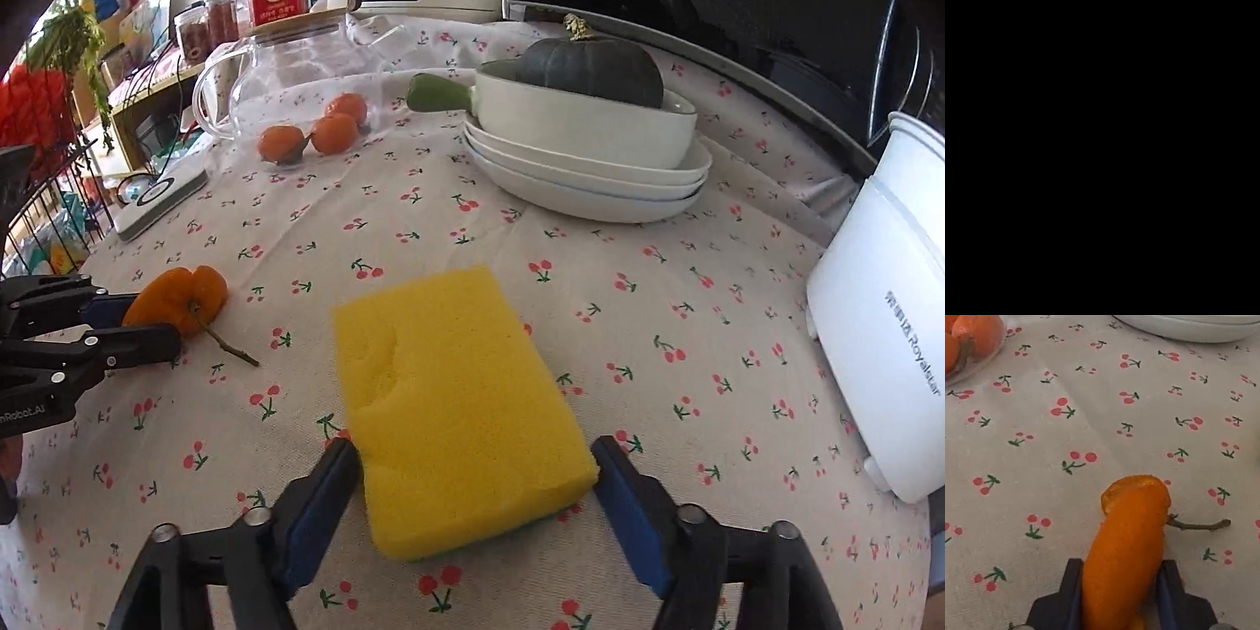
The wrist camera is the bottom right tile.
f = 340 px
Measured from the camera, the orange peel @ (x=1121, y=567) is 103 millimetres away.
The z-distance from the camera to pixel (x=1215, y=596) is 125 millimetres.
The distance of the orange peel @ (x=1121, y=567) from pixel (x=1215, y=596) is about 50 millimetres.
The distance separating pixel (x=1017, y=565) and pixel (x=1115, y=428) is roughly 93 millimetres.
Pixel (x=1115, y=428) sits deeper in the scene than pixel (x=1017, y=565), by 58 millimetres.
